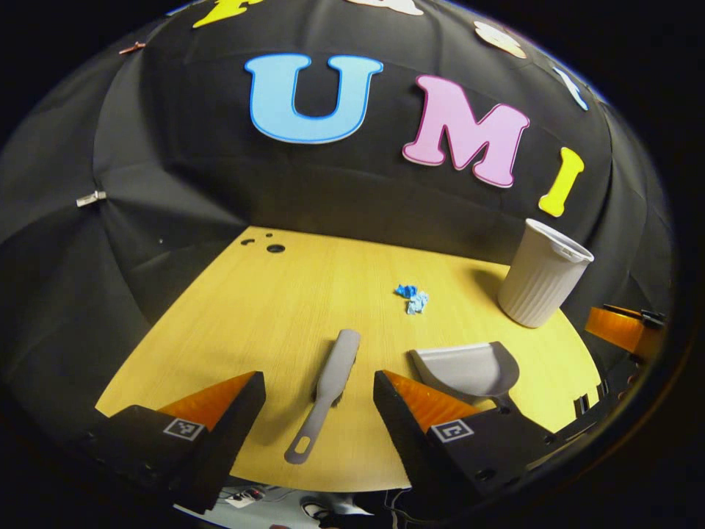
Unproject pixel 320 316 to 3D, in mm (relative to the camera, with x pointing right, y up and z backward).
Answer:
(-60, -113, -436)

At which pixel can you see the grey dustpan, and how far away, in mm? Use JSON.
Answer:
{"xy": [466, 366], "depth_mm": 364}

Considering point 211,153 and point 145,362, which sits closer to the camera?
point 145,362

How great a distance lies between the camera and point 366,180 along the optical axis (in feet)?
1.96

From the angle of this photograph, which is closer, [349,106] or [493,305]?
[349,106]

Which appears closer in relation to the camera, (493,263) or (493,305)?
(493,305)

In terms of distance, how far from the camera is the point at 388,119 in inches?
18.83

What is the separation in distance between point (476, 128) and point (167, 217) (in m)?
0.92

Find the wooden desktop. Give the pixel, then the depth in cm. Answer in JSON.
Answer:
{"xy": [264, 308], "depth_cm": 42.0}

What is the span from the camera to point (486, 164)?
53.6 centimetres

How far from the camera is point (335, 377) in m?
0.26

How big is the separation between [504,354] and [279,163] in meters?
0.74

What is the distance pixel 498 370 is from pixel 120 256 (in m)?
0.98

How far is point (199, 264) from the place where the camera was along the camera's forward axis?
2.208 ft

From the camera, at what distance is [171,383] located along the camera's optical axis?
0.22 metres

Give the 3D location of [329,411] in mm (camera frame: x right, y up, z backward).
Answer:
(-24, -227, -261)

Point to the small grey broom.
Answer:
(328,386)

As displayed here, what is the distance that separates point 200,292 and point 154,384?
25.4 cm

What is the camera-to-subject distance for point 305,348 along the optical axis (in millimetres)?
359

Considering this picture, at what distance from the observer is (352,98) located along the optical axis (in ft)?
1.40
